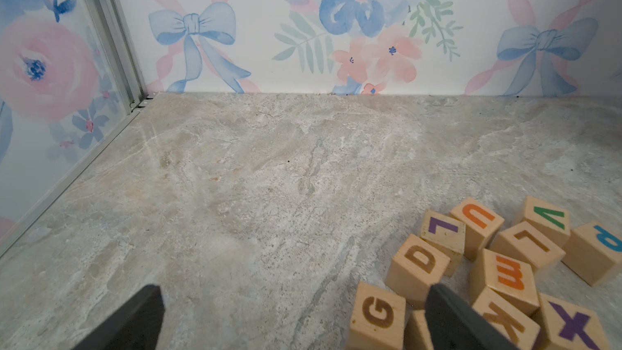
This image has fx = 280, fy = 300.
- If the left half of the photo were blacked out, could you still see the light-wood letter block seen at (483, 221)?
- Yes.
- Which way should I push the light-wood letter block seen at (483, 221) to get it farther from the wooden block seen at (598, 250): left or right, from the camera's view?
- Left.
